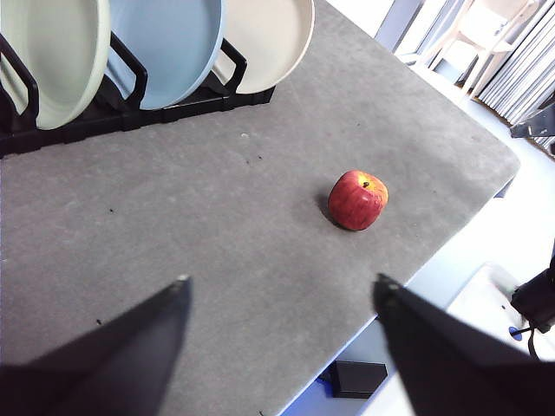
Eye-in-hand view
the apple located at column 357, row 199 broader than 3.6 cm
Write 1 for yes and 0 for no.
1
Estimate the distance from the camera to the apple located at column 357, row 199.
~47.2 cm.
